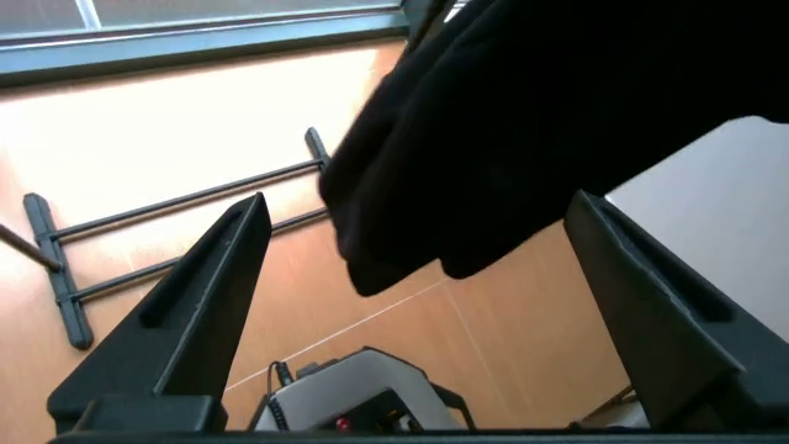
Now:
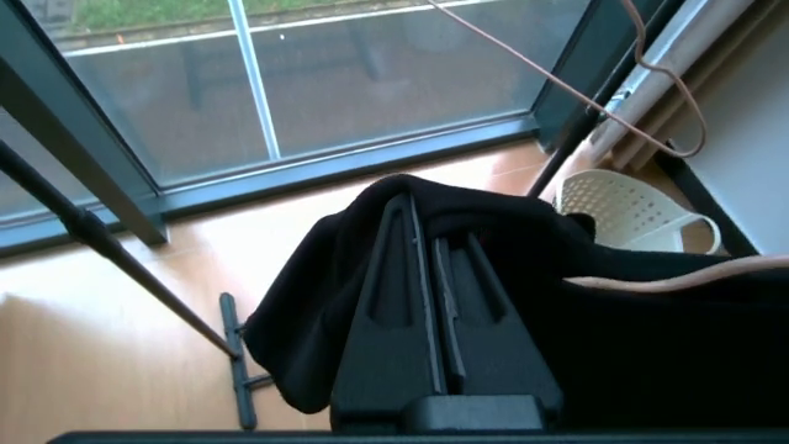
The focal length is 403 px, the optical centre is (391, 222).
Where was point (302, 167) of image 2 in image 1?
[131, 41]
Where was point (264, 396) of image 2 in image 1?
[100, 309]
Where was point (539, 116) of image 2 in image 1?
[408, 12]
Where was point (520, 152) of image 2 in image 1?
[390, 51]
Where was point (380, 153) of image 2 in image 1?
[232, 35]
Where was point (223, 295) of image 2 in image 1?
[29, 197]
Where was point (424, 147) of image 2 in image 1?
[285, 33]
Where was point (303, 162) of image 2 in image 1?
[133, 35]
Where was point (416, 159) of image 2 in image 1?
[275, 47]
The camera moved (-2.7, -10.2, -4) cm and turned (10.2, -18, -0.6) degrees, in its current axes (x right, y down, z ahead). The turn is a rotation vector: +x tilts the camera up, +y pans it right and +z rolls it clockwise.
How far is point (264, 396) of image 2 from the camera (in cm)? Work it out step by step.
Same point in image 1: (100, 309)
Lens distortion: small
Without the rotation = (100, 309) rotated by (-10.2, 18, 0.6) degrees = (251, 366)
Disparity in y = 366 − 396 = -30 px
Pixels from centre = 366 − 222 = 144 px
Depth = (focal length × move down − pixels from centre × move ahead) ÷ disparity = (403 × (-10.2) − 144 × (-4)) ÷ (-30) = (-4110.6 − (-576)) ÷ (-30) = -3534.6 ÷ (-30) = 117.8 cm
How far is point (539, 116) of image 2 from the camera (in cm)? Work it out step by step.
Same point in image 1: (408, 12)
Lens distortion: small
Without the rotation = (408, 12) rotated by (-10.2, 18, 0.6) degrees = (537, 88)
Disparity in y = 88 − 116 = -28 px
Pixels from centre = 88 − 222 = -134 px
Depth = (focal length × move down − pixels from centre × move ahead) ÷ disparity = (403 × (-10.2) − (-134) × (-4)) ÷ (-28) = (-4110.6 − 536) ÷ (-28) = -4646.6 ÷ (-28) = 166.0 cm
